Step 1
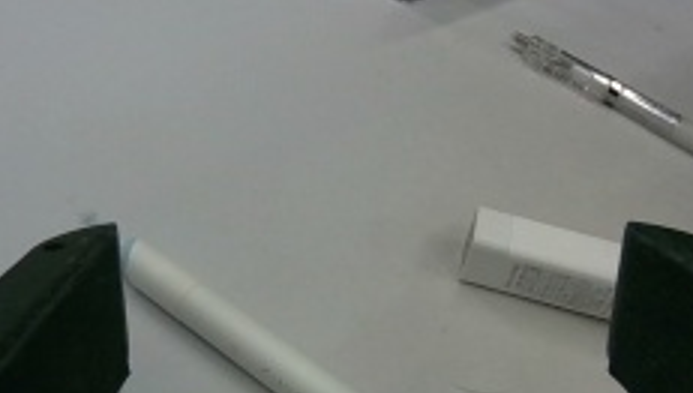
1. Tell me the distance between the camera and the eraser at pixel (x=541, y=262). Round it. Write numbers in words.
twenty centimetres
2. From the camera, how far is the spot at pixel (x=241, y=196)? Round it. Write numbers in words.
twenty-three centimetres
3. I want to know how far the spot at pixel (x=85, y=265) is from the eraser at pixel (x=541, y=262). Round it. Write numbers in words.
fifteen centimetres
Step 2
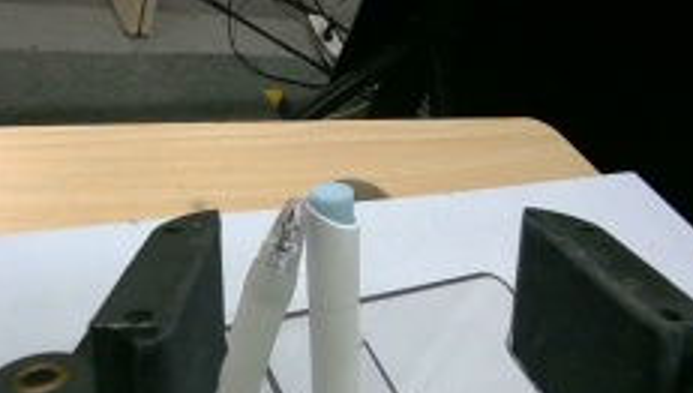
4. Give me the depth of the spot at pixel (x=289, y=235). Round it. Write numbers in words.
fourteen centimetres
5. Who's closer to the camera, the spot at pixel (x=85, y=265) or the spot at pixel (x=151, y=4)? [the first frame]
the spot at pixel (x=85, y=265)
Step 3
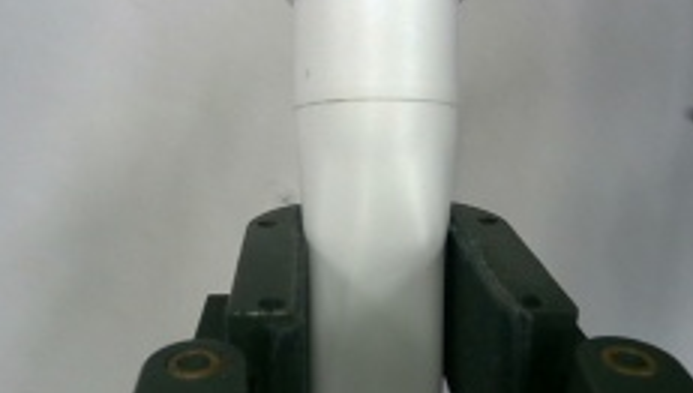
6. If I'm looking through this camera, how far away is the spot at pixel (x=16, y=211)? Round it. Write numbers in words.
fifteen centimetres
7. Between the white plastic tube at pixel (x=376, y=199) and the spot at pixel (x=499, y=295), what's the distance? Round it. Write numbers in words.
two centimetres
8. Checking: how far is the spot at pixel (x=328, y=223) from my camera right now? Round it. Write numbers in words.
eight centimetres
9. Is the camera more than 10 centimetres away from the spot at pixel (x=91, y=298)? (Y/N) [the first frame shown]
N
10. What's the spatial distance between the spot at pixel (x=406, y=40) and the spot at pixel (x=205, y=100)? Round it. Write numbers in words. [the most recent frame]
ten centimetres
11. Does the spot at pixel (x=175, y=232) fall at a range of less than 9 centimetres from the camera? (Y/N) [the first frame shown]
N
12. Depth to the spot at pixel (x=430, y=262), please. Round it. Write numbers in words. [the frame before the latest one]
thirty-six centimetres
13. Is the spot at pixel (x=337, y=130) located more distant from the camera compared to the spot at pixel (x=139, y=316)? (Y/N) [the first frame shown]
Y
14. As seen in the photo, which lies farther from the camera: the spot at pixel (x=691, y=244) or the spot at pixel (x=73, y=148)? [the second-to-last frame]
the spot at pixel (x=691, y=244)
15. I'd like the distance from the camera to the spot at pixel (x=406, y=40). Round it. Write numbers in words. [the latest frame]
eight centimetres
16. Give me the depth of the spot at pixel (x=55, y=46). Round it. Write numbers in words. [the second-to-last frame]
one hundred fifty centimetres
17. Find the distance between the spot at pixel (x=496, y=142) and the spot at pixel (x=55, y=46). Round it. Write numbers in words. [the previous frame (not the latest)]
one hundred thirty centimetres
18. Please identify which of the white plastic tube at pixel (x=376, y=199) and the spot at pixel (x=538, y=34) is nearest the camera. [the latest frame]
the white plastic tube at pixel (x=376, y=199)
